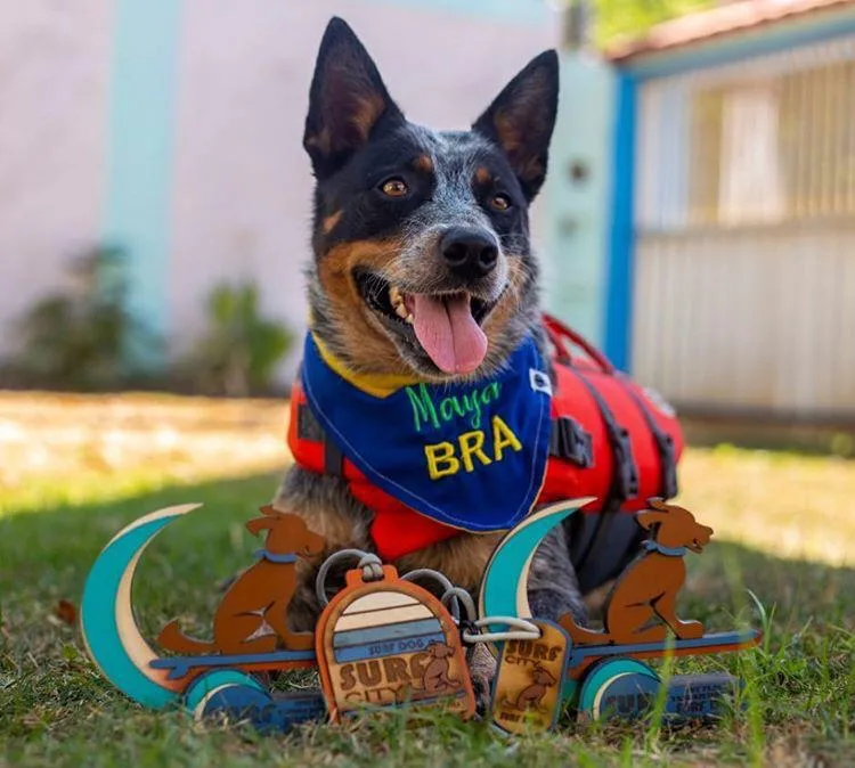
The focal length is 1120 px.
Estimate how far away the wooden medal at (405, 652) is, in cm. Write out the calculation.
Edges: (315, 648), (465, 649)
Real span ≈ 26.2 cm
Span in the image = √((465 - 315)² + (649 - 648)²) = 150 px
Depth = focal length · real span / span in the image = 1120 · 26.2 / 150 = 195.6 cm
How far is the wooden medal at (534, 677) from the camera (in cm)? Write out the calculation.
Edges: (536, 620), (519, 733)
Real span ≈ 20.3 cm
Span in the image = √((536 - 519)² + (733 - 620)²) = 114 px
Depth = focal length · real span / span in the image = 1120 · 20.3 / 114 = 199.4 cm
